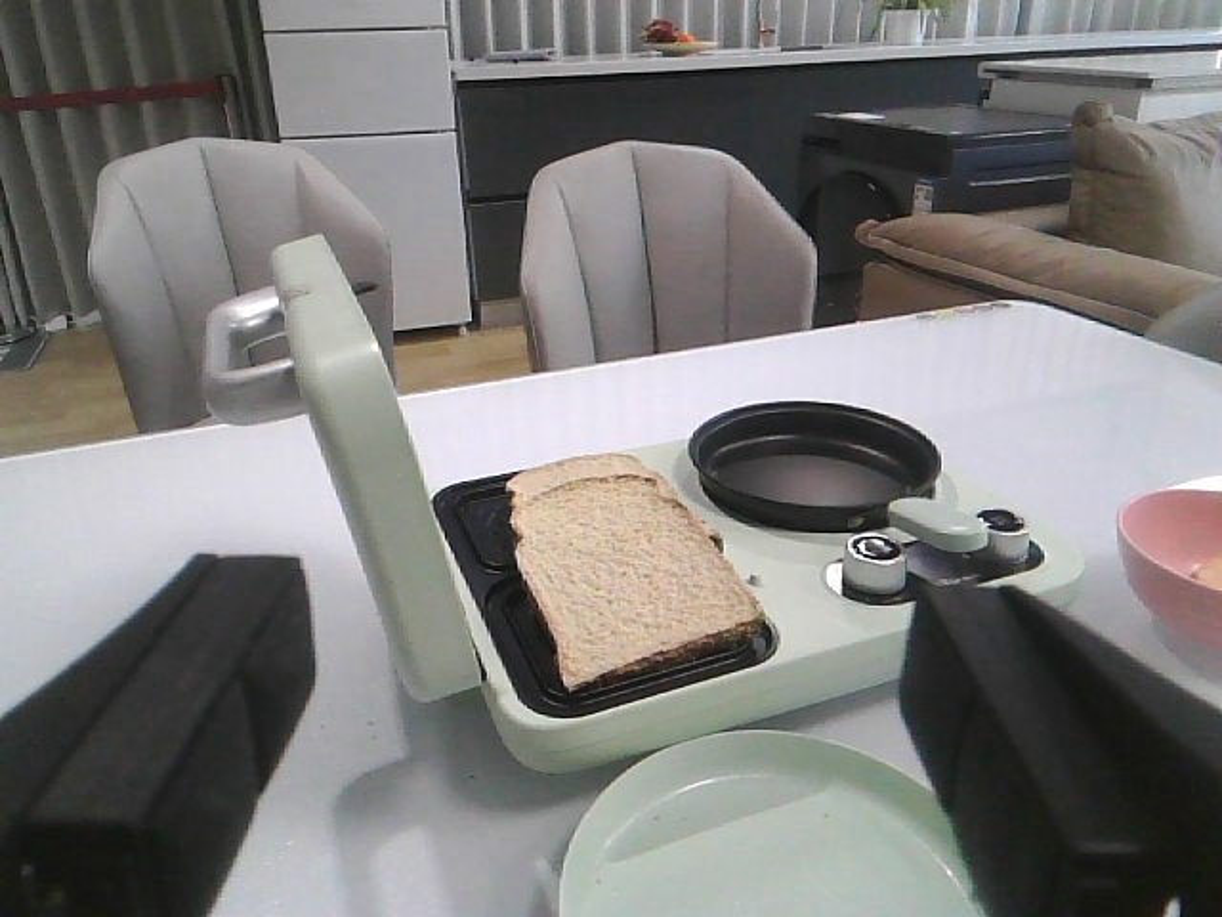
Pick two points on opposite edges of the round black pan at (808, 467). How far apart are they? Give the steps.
Actual size ≈ 15.8 cm
Edges: (695, 466), (940, 466)
Apparent size = 940 − 695 = 245 px
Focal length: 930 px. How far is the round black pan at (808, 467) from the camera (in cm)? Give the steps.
Depth = focal length × actual size / apparent size = 930 × 15.8 / 245 = 60.0 cm
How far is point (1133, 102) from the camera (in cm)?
223.4
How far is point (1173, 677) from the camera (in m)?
0.517
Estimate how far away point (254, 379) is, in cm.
36.9
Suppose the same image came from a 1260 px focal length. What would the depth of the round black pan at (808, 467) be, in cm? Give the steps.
Depth = focal length × actual size / apparent size = 1260 × 15.8 / 245 = 81.3 cm
